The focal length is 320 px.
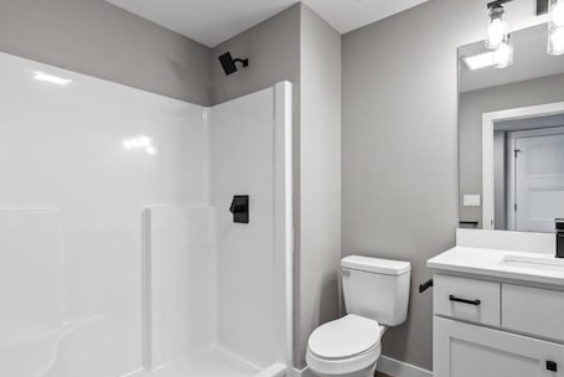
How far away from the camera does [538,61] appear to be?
1.50 m

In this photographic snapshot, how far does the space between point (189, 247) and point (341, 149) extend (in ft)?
4.16

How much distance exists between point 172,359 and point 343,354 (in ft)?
4.23

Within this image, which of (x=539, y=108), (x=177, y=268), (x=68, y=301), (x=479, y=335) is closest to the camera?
(x=479, y=335)

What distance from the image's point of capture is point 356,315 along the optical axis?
1.89m

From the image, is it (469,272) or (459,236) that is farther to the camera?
(459,236)

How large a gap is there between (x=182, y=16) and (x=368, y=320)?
2224 mm

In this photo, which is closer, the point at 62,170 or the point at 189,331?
the point at 62,170

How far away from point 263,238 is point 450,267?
1.16m

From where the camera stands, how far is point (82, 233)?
6.28ft

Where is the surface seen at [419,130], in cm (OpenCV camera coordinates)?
(85, -35, 188)

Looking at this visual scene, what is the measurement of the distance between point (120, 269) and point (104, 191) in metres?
0.47

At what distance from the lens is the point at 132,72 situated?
7.15 ft

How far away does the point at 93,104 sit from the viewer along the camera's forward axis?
1.98 meters

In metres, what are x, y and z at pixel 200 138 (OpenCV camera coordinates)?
(-0.58, -0.36, 2.46)

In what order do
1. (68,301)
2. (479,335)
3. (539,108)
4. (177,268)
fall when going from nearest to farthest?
(479,335) → (539,108) → (68,301) → (177,268)

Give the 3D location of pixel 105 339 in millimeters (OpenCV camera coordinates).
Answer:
(-1000, 877, 1970)

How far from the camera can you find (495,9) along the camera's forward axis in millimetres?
1563

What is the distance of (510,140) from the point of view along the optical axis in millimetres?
1587

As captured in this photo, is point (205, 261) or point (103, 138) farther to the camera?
point (205, 261)

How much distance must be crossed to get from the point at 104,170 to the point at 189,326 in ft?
3.82

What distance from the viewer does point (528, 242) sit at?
1482 mm

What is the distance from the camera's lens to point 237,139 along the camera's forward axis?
228 centimetres
